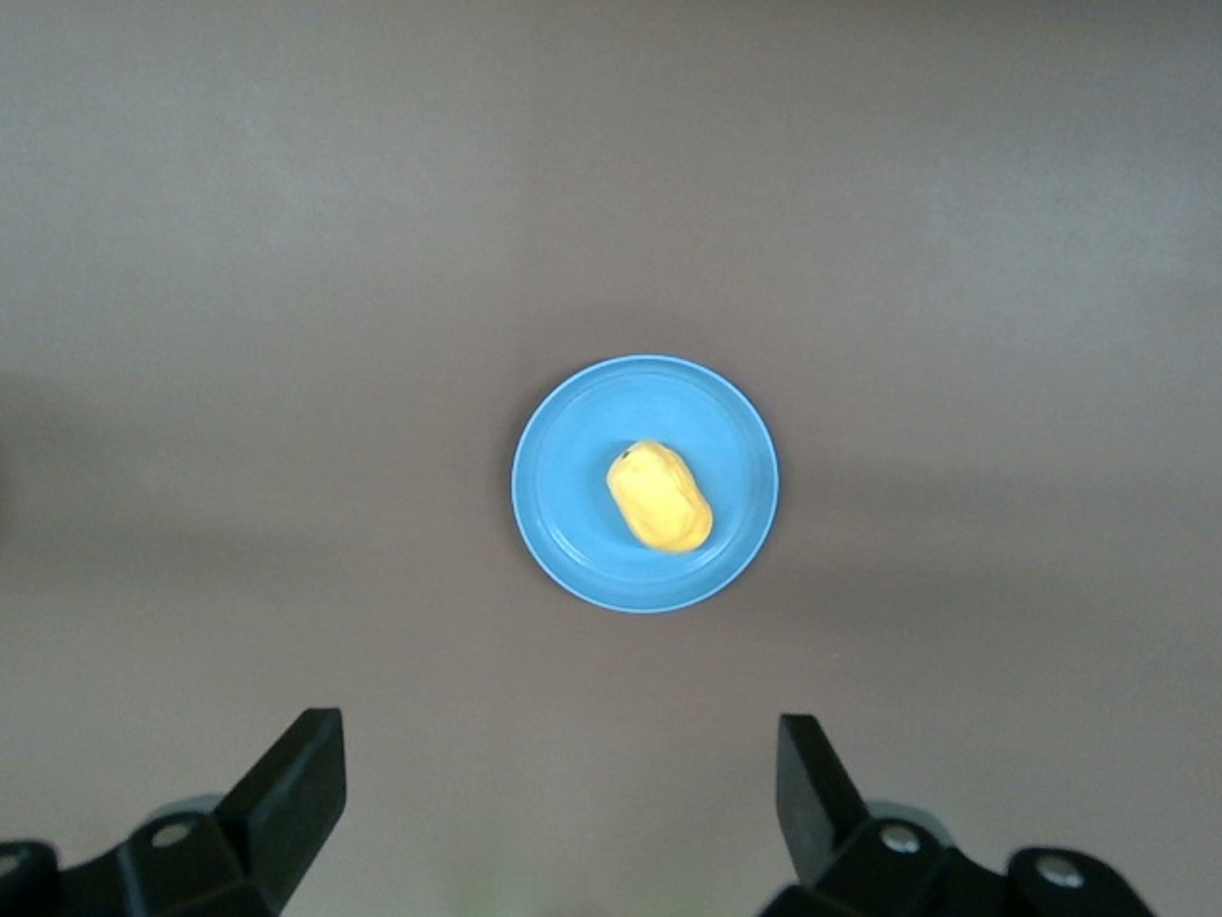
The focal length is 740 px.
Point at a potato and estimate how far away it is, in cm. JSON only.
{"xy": [659, 493], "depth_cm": 52.0}
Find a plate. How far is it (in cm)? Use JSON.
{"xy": [564, 480], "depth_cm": 56.5}
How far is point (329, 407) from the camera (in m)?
0.55
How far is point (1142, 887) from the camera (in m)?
0.64
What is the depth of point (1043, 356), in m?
0.55
